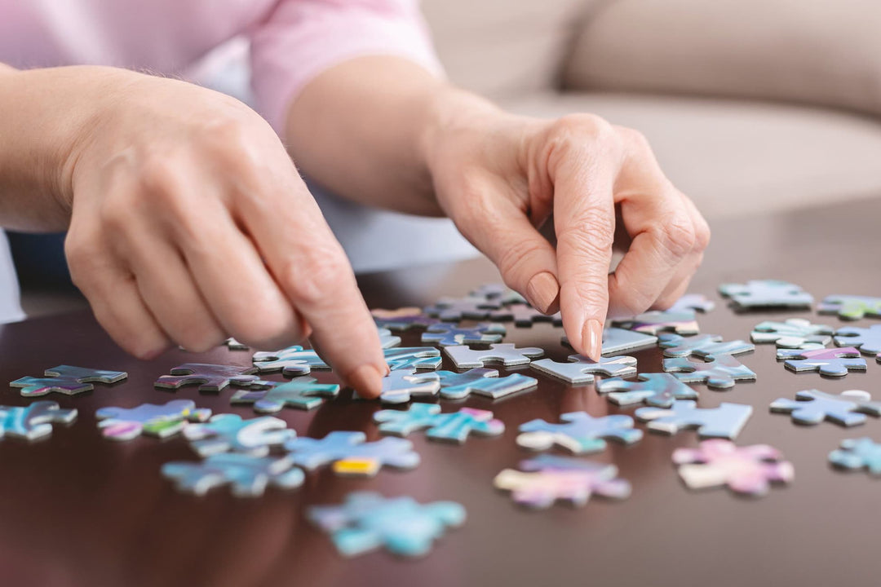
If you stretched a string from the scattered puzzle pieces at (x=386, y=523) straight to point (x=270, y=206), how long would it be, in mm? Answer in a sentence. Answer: It's about 75 millimetres.
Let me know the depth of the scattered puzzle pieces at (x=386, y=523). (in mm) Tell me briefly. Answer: Roughly 245 millimetres.
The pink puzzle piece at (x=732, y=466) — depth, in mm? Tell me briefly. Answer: Approximately 265 millimetres.
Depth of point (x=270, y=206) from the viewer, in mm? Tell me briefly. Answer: 284 millimetres from the camera.
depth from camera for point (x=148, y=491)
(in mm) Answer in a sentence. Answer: It's about 262 millimetres away.
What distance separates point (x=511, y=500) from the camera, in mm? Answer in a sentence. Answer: It's roughly 255 millimetres from the lens.
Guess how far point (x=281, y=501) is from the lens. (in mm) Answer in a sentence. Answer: That's 256 millimetres.
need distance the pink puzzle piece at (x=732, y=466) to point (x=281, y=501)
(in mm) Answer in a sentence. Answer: They're about 87 millimetres apart.
